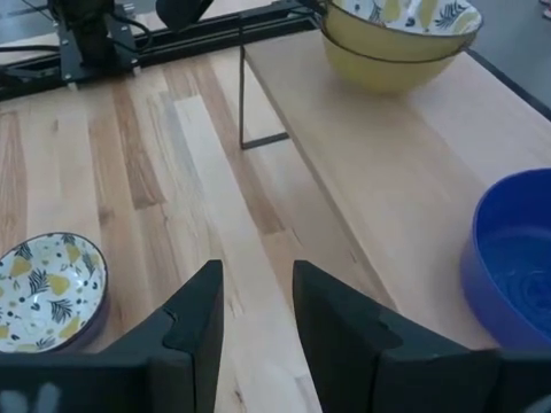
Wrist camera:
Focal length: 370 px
Question: How far does the hand need to go straight ahead to be even with the patterned bowl at pixel column 40, row 299?
a. 35.7 cm
b. 22.9 cm
Answer: b

Question: Measure the sideways offset of the patterned bowl at pixel column 40, row 299 from the jaws.
a. left 19.8 cm
b. right 19.8 cm
Answer: a

Question: Tell me the gap between the fingertips and the top bowl at pixel column 364, row 30.
a. 11.2 cm
b. 23.2 cm
Answer: b

Question: Which way should the end effector shift to line up with the blue bowl at pixel column 525, row 254, left or right?
a. right
b. left
Answer: a

